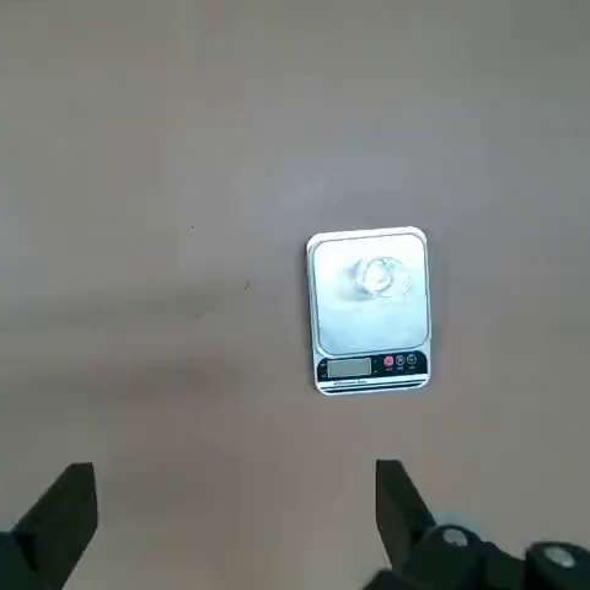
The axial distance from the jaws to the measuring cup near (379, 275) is 16.5 inches.
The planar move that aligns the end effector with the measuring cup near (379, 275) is 5.6 inches to the right and 1.2 inches up.
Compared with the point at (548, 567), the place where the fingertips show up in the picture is higher.
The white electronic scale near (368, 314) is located 17.5 inches from the end effector's fingertips.
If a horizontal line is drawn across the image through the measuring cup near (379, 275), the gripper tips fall below it.
